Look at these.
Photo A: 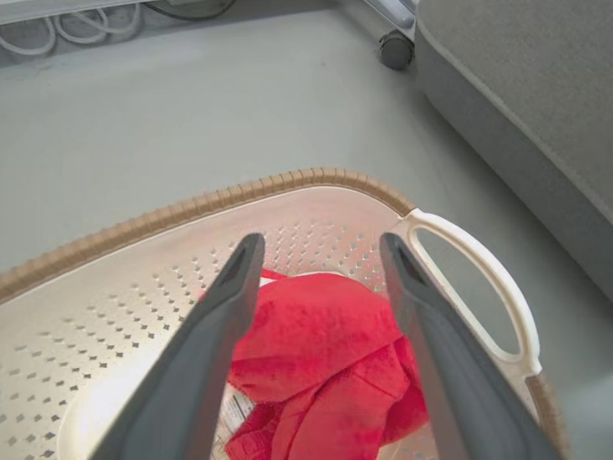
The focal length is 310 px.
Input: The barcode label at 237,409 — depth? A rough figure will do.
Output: 10 inches
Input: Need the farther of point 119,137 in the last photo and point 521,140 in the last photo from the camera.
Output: point 119,137 in the last photo
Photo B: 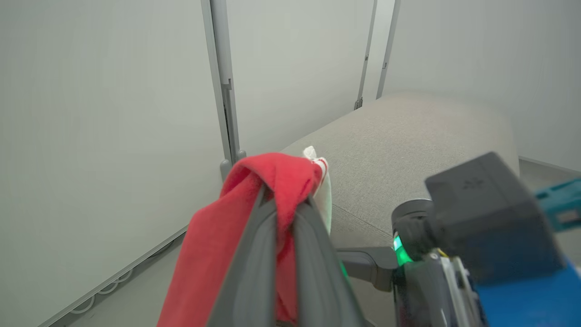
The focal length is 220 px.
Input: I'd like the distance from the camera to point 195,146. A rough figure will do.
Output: 26 inches
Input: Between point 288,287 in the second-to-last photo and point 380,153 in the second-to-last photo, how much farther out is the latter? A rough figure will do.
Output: 9 inches
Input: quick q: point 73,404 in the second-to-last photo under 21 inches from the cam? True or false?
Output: true
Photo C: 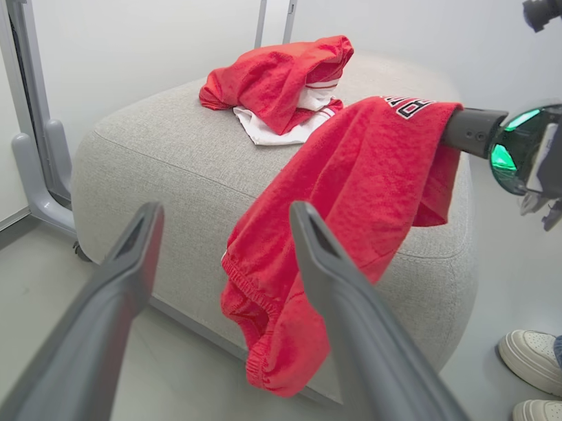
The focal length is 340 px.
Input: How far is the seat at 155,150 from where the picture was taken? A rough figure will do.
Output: 16 inches
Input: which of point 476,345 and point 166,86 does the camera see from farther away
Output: point 166,86
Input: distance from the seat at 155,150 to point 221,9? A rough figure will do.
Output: 36 inches
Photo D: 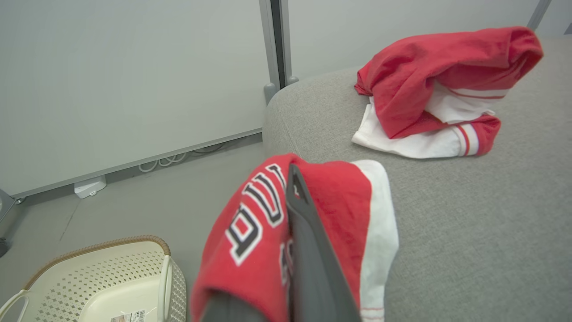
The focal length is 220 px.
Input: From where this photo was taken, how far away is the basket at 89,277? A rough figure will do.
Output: 18 inches
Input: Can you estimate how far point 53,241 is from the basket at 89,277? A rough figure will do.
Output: 12 inches
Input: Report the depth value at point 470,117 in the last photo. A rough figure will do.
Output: 9 inches
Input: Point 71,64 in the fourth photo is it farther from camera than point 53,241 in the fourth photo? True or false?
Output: false
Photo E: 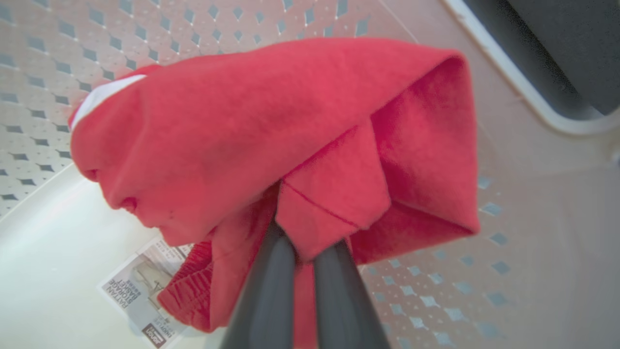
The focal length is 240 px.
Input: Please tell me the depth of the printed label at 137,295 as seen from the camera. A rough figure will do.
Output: 6 inches
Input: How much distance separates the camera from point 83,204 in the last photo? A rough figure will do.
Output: 6 inches
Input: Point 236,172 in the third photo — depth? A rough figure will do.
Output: 15 inches
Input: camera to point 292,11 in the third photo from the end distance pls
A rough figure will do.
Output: 54 inches
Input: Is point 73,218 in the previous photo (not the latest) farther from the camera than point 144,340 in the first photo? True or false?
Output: true
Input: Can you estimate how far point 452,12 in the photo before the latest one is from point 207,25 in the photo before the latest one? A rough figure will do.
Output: 32 inches
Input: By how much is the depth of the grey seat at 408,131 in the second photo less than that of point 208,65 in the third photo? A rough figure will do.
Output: 20 inches
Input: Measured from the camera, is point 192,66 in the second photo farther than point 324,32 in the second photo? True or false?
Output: false
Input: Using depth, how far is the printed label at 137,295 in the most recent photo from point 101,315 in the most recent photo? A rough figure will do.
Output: 1 inch
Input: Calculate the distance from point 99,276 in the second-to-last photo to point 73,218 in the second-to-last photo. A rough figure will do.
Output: 14 inches
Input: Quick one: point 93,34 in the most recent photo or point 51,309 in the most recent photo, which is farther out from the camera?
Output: point 51,309 in the most recent photo
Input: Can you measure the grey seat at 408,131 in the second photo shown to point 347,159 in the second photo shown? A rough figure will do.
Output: 10 inches
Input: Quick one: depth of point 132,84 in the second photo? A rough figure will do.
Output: 19 inches
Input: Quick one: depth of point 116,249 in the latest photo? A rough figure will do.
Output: 6 inches
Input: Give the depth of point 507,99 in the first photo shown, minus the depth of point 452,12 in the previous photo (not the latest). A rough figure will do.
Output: -17 inches
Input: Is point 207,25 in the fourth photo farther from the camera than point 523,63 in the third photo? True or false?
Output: false
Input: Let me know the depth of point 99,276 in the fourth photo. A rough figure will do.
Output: 19 inches
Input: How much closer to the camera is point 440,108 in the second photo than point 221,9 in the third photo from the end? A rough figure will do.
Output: 9 inches
